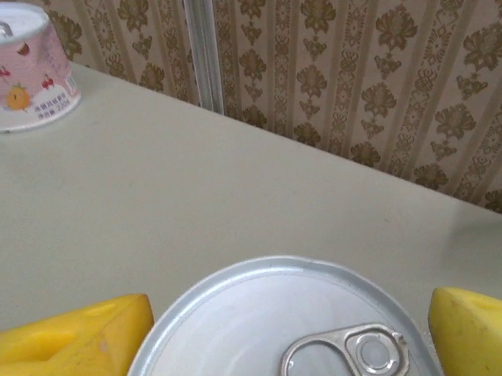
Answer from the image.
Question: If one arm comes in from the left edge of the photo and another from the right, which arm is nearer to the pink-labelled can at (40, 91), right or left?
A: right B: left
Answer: B

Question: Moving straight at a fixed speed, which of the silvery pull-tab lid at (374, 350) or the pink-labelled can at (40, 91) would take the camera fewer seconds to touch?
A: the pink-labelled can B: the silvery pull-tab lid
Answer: B

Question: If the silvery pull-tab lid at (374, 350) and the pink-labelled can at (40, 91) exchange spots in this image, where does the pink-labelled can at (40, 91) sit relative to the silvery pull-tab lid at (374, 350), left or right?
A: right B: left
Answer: A

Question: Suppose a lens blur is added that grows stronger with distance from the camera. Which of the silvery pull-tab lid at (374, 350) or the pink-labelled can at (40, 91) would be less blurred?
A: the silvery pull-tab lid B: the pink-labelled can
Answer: A

